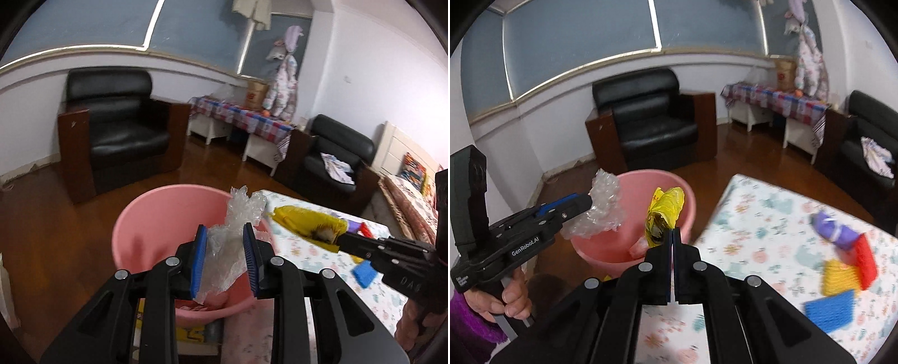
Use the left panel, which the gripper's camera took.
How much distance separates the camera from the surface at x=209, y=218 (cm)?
32.4 cm

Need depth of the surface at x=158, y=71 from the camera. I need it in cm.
136.7 cm

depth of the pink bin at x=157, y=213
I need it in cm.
27.4 cm

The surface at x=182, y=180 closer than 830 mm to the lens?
No

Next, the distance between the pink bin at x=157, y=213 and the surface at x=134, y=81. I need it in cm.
138.7 cm

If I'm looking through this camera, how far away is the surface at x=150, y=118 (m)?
1.146 m

